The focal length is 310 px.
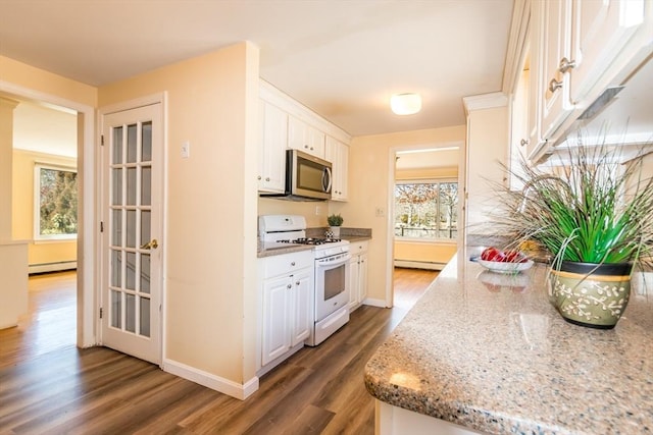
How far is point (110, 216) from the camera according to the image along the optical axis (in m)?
2.67

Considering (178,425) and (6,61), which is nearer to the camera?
(178,425)

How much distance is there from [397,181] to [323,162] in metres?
4.13

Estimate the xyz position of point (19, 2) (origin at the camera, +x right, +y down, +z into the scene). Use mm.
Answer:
(-1578, -1108, 1617)

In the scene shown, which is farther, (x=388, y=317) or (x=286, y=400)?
(x=388, y=317)

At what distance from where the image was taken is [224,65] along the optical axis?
205 cm

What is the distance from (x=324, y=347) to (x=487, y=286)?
1920mm

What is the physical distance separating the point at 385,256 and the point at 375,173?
1097 millimetres

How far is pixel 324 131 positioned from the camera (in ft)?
11.9

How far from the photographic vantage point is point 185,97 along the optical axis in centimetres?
222

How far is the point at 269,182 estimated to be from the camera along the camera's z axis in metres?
2.71

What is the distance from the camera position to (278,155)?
2822 millimetres

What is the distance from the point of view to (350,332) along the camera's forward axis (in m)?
3.17

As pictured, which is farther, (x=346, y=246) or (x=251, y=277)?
(x=346, y=246)

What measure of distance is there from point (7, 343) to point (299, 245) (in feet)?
8.77

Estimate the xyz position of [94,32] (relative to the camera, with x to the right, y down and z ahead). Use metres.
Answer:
(-1.38, -1.11, 1.87)

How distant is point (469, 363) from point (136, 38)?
2405 mm

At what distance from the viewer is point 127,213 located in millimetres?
2592

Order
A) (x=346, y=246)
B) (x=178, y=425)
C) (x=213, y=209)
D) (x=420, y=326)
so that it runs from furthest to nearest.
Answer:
(x=346, y=246) > (x=213, y=209) > (x=178, y=425) > (x=420, y=326)

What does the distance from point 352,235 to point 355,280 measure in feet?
2.28

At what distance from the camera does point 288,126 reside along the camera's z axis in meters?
2.96

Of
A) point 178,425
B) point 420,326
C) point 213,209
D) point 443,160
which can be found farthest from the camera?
point 443,160

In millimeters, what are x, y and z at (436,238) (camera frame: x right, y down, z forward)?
(2358, 461, 6754)
